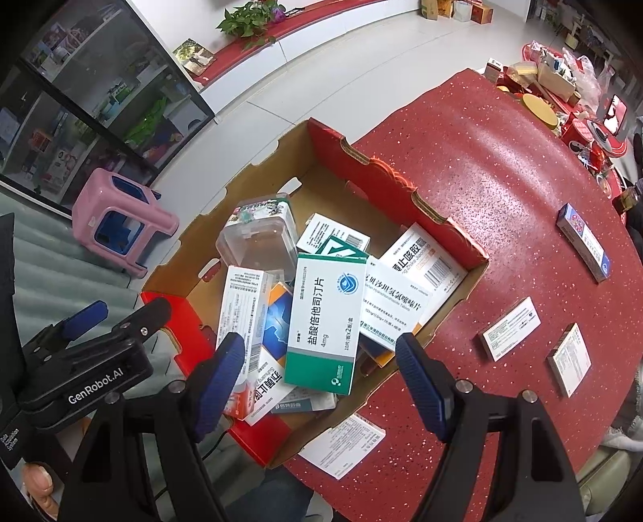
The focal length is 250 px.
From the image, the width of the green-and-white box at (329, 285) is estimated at 2 inches.
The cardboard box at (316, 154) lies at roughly 12 inches from the camera.
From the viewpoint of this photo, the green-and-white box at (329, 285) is 8 inches away.
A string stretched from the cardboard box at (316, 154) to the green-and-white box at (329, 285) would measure 8 inches.
